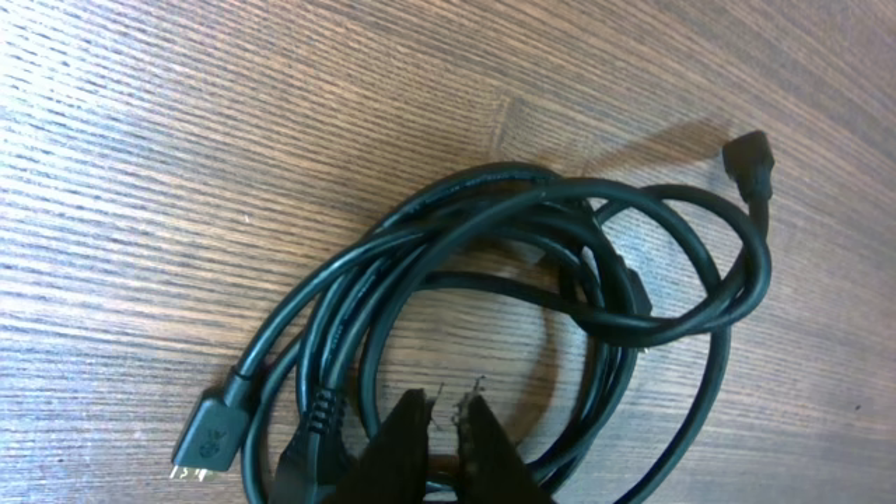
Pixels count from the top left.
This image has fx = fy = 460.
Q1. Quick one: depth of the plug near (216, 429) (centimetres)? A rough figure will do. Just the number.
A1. 12

